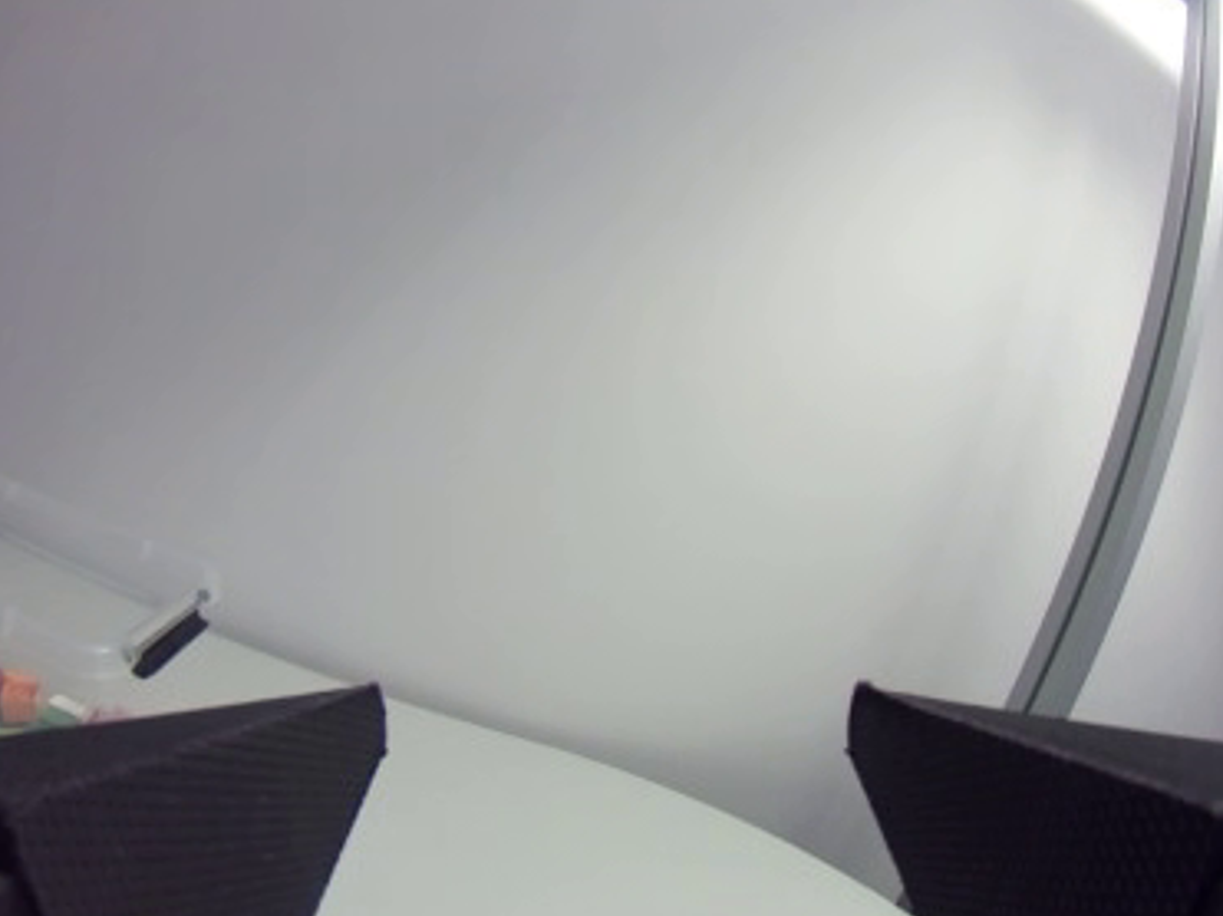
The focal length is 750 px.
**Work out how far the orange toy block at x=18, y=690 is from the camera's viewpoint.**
Approx. 12.7 in

